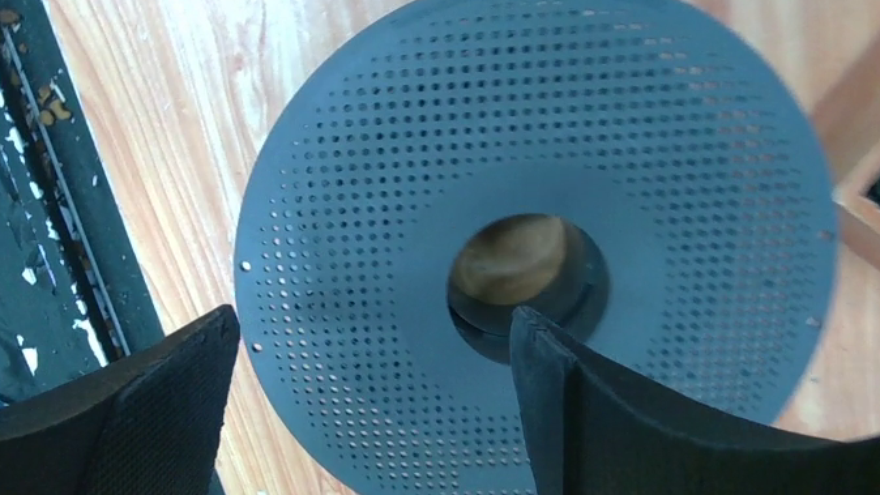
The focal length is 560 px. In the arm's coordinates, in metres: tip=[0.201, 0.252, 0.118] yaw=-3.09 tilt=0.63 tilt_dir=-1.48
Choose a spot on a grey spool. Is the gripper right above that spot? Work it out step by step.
Grey spool: pixel (551, 93)
Going straight down, the gripper lands at: (384, 276)
Offset right in the picture ≈ 0.052 m
Offset up in the picture ≈ 0.059 m
Picture right, in the arm's axes = (cos(yaw), sin(yaw)) = (cos(-3.09), sin(-3.09)) = (-0.999, -0.052)
Picture up, in the arm's axes = (-sin(yaw), cos(yaw)) = (0.052, -0.999)
Move = offset right * picture right + offset up * picture up = 0.052 * (-0.999, -0.052) + 0.059 * (0.052, -0.999) = (-0.049, -0.062) m
New position = tip + move = (0.201, 0.252) + (-0.049, -0.062) = (0.152, 0.190) m
Length of the move = sqrt((-0.049)^2 + (-0.062)^2) = 0.079 m
Lined up (within 0.02 m)? 0.079 >= 0.02, so no
